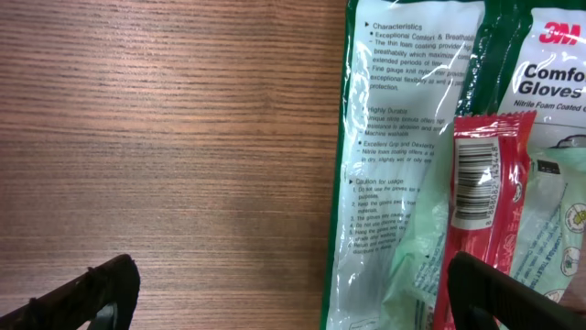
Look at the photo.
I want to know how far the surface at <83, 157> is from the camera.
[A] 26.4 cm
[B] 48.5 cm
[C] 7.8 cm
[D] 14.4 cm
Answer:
[D] 14.4 cm
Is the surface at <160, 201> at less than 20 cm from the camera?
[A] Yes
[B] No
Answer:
[A] Yes
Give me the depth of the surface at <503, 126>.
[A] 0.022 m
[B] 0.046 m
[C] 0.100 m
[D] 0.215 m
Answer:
[C] 0.100 m
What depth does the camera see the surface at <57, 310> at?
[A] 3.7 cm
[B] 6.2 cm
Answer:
[B] 6.2 cm
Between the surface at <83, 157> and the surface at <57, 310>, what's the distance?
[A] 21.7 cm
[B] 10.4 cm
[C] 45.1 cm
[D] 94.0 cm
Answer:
[B] 10.4 cm
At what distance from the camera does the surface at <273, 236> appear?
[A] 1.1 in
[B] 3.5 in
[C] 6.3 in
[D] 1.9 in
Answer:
[C] 6.3 in
